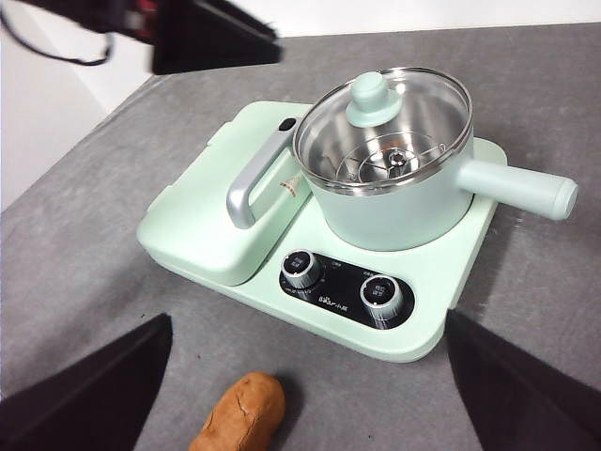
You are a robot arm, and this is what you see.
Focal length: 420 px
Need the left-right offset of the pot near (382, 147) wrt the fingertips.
6.4 cm to the right

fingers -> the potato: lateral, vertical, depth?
5.5 cm to the left, 20.1 cm down, 15.7 cm forward

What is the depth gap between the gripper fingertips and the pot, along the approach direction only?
26.3 cm

